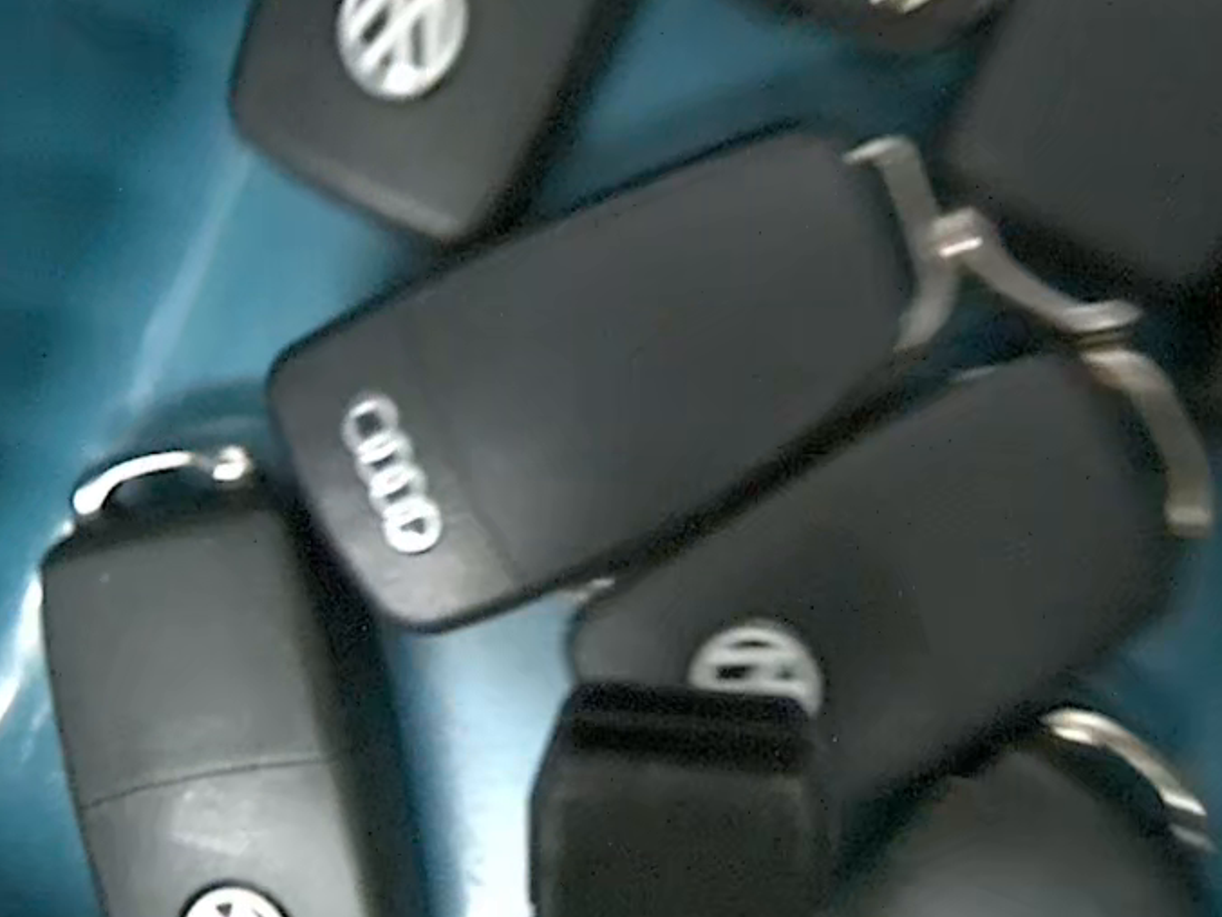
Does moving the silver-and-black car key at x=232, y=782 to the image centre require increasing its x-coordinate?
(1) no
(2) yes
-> 2
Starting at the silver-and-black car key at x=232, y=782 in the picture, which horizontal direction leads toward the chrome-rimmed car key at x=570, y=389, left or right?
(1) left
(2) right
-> 2
